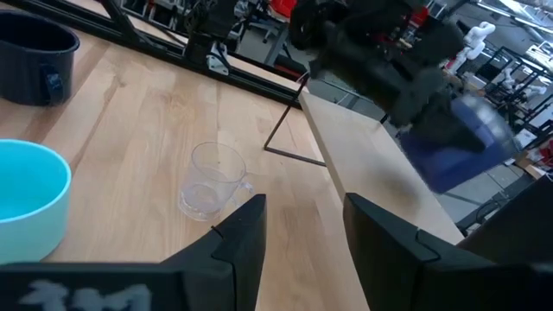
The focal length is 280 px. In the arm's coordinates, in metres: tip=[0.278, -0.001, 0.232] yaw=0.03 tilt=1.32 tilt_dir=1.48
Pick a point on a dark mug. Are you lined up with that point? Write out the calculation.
Dark mug: at (45, 86)
Spot straight below the gripper: below the picture
Error right in the picture ≈ -0.262 m
Error up in the picture ≈ 0.273 m
Picture right, in the arm's axes = (cos(yaw), sin(yaw)) = (cos(0.03), sin(0.03)) = (1.000, 0.030)
Picture up, in the arm's axes = (-sin(yaw), cos(yaw)) = (-0.030, 1.000)
Move = error right × picture right + error up × picture up = -0.262 × (1.000, 0.030) + 0.273 × (-0.030, 1.000) = (-0.270, 0.265) m
Goal = tip + move = (0.278, -0.001) + (-0.270, 0.265) = (0.008, 0.264) m
Distance to move = √((-0.270)² + 0.265²) = 0.378 m
Lined up (within 0.02 m)? 0.378 ≥ 0.02, so no
